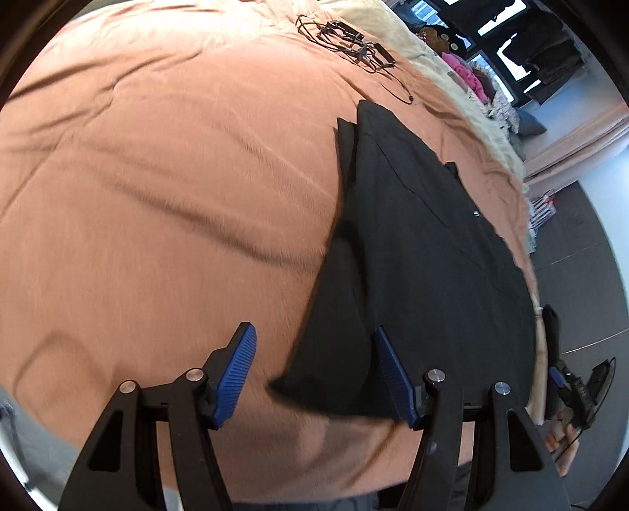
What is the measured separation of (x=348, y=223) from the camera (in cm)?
17.1

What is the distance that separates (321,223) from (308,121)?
0.132m

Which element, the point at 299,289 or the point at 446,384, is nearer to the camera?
the point at 446,384

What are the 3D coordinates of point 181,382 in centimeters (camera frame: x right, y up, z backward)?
(-4.5, -3.9, -6.6)

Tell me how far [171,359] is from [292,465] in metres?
0.086

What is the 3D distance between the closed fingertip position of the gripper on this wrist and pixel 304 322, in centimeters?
0.7

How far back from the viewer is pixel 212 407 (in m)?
0.062

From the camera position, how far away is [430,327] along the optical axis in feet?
0.614

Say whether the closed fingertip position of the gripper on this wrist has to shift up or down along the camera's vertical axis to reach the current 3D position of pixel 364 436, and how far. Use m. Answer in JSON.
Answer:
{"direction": "down", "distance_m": 0.075}

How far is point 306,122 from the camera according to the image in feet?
0.717

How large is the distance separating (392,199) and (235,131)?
0.147 meters

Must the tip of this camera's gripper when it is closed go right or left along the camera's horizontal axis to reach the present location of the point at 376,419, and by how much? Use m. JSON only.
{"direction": "right", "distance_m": 0.043}

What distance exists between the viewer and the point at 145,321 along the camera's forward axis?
9.0 cm

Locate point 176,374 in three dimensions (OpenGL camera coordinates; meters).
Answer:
(-0.063, -0.049, -0.090)

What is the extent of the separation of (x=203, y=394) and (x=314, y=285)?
94 mm

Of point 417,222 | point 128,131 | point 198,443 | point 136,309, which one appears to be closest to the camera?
point 198,443

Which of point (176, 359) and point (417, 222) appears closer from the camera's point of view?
point (176, 359)

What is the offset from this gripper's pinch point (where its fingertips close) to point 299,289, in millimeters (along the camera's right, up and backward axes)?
(-8, 22, -10)

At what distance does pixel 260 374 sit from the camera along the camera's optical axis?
11.2 cm

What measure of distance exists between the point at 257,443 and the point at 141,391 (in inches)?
2.64

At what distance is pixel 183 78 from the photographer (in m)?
0.156

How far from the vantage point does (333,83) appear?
30.7 centimetres

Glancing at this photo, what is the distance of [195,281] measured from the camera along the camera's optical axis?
110mm

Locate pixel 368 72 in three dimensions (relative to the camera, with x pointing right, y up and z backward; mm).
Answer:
(134, 478, -448)

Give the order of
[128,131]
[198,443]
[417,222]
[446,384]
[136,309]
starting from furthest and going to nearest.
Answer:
[417,222], [128,131], [136,309], [446,384], [198,443]

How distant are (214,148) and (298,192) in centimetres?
6.8

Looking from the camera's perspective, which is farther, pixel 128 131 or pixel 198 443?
pixel 128 131
